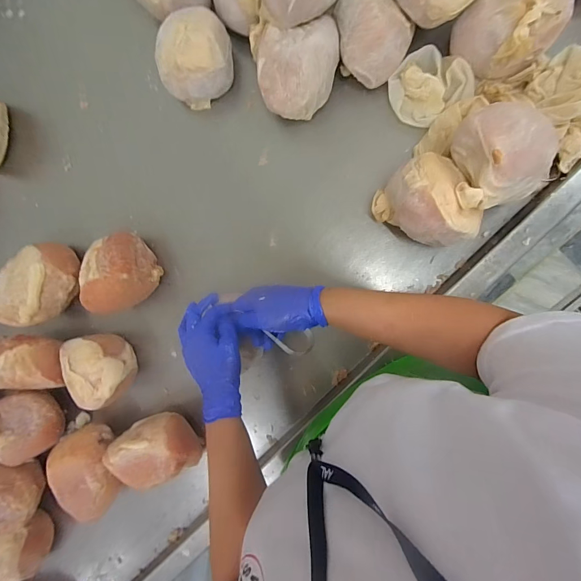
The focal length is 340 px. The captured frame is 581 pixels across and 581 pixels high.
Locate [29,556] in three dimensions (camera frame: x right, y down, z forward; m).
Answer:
(-0.483, 0.493, 0.632)

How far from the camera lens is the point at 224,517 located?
412mm

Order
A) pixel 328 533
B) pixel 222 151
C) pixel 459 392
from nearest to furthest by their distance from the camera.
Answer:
1. pixel 328 533
2. pixel 459 392
3. pixel 222 151

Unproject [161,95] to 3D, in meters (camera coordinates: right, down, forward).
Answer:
(-0.230, -0.350, 0.612)

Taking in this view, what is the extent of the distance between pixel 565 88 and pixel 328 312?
0.45m

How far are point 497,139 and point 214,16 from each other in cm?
46.3

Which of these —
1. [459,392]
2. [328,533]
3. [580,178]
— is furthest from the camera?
[580,178]

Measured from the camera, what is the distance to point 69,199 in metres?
0.65

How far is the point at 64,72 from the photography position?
62.7 cm

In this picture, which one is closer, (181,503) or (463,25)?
(463,25)

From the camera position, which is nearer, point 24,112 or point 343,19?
point 343,19

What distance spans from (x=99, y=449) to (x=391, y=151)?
69.1cm

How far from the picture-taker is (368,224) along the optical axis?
563 mm

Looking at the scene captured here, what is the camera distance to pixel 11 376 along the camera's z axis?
0.57m

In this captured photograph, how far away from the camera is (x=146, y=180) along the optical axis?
62.6cm

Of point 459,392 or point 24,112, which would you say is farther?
point 24,112

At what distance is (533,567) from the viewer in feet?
0.51

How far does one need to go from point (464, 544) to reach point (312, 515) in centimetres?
12.5

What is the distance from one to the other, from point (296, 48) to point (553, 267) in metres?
1.25

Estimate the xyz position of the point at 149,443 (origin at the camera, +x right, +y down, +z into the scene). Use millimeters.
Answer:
(-219, 238, 531)

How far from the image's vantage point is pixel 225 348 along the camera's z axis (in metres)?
0.44

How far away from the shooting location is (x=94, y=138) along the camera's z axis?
2.087ft

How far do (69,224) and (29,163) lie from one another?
5.59 inches
